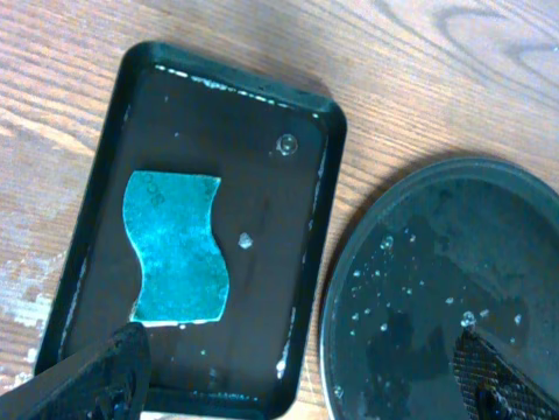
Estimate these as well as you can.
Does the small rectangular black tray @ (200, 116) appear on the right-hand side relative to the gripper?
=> no
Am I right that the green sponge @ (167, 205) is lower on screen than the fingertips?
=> no
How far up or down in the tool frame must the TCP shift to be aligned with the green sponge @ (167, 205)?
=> down 5.2 centimetres
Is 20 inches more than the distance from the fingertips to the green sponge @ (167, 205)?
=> yes
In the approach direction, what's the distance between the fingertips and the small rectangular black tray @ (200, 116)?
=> around 26.1 centimetres
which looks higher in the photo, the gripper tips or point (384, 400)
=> the gripper tips
